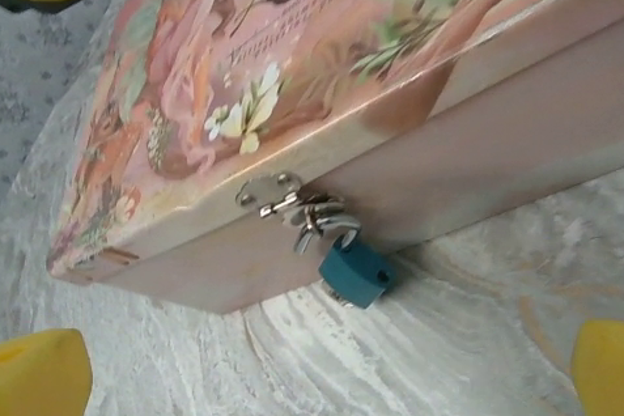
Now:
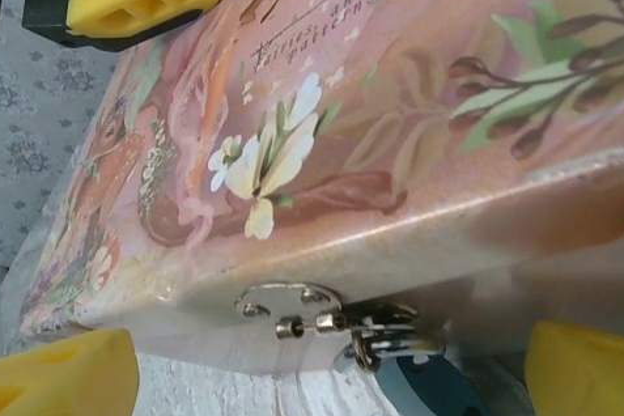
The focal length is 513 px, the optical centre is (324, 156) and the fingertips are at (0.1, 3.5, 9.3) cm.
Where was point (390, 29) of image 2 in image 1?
[317, 33]
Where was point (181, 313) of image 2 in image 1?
[198, 215]
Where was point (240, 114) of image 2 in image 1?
[223, 93]
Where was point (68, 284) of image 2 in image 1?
[94, 228]
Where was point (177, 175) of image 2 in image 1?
[180, 138]
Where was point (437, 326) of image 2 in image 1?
[355, 205]
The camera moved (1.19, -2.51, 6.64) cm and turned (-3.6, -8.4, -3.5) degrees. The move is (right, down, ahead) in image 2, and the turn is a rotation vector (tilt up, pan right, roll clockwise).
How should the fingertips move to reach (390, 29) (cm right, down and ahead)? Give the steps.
Same point in image 1: (317, 33)
Lens distortion: small
Without the rotation = (317, 33) rotated by (3.6, 8.4, 3.5) degrees = (402, -1)
Parallax in y = -1 - 29 = -30 px
Pixels from centre = -1 - 156 = -157 px
Depth = (focal length * move down - pixels from centre * move ahead) / parallax = (513 * (-2.51) - (-157) * 6.64) / (-30) = (-1287.63 - (-1042.48)) / (-30) = -245.15 / (-30) = 8.2 cm
Right of the camera = (x - centre x) * depth / focal length = (390 - 324) * 8.2 / 513 = 1.1 cm
Down from the camera = (y - centre y) * depth / focal length = (29 - 156) * 8.2 / 513 = -2.0 cm
From the fingertips = (right, down, depth) - fingertips = (1.1, -2.0, 8.2) - (0.1, 3.5, 9.3) = (1.0, -5.5, -1.1) cm
Between the fingers? no
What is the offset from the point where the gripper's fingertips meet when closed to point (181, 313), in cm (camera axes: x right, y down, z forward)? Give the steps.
Same point in image 1: (198, 215)
Lens distortion: small
Without the rotation = (198, 215) rotated by (3.6, 8.4, 3.5) degrees = (274, 176)
Parallax in y = 176 - 313 = -137 px
Pixels from centre = 176 - 156 = 20 px
Depth = (focal length * move down - pixels from centre * move ahead) / parallax = (513 * (-2.51) - 20 * 6.64) / (-137) = (-1287.63 - 132.8) / (-137) = -1420.43 / (-137) = 10.4 cm
Right of the camera = (x - centre x) * depth / focal length = (181 - 324) * 10.4 / 513 = -2.9 cm
Down from the camera = (y - centre y) * depth / focal length = (313 - 156) * 10.4 / 513 = 3.2 cm
From the fingertips = (right, down, depth) - fingertips = (-2.9, 3.2, 10.4) - (0.1, 3.5, 9.3) = (-3.0, -0.3, 1.1) cm
Between the fingers? maybe
